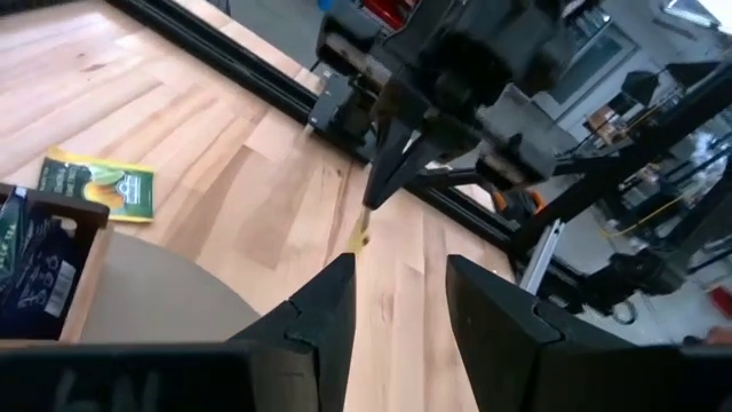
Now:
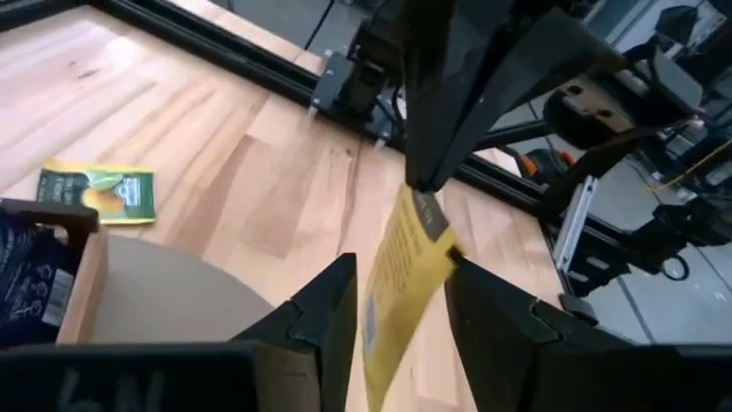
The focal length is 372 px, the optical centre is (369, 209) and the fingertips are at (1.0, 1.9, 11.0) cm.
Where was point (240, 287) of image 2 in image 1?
[230, 295]
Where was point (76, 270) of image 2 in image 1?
[83, 264]
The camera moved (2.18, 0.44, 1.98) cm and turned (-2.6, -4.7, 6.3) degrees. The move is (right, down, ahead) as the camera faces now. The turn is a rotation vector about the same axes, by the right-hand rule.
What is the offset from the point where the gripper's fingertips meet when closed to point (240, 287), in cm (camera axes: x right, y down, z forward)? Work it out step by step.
Match in image 1: (230, 295)
Lens distortion: small
Without the rotation = (230, 295) rotated by (2.6, 4.7, -6.3) degrees = (274, 288)
Parallax in x = 274 - 240 = 34 px
Pixels from centre = 274 - 369 = -95 px
Depth = (focal length * move right - pixels from centre * move ahead) / parallax = (372 * 2.18 - (-95) * 1.98) / 34 = (810.96 - (-188.1)) / 34 = 999.06 / 34 = 29.4 cm
Right of the camera = (x - centre x) * depth / focal length = (240 - 369) * 29.4 / 372 = -10.2 cm
Down from the camera = (y - centre y) * depth / focal length = (287 - 209) * 29.4 / 372 = 6.2 cm
Offset = (right, down, depth) - fingertips = (-10.2, 6.2, 29.4) - (1.0, 1.9, 11.0) = (-11.2, 4.3, 18.4) cm
Between the fingers? no
